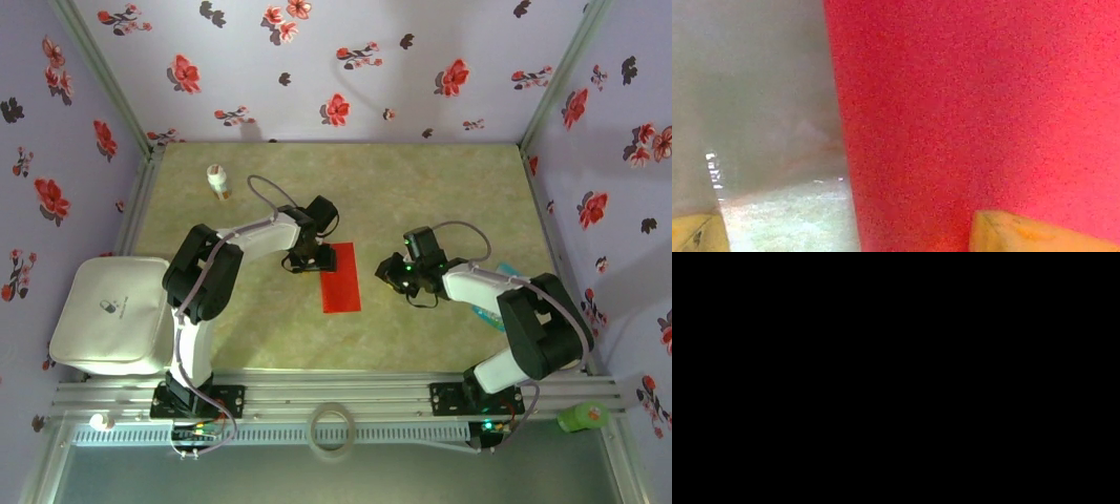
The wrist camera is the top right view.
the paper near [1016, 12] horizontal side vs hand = right
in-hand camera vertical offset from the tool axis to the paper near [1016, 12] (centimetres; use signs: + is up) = +3.9
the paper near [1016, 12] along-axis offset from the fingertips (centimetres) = 0.9
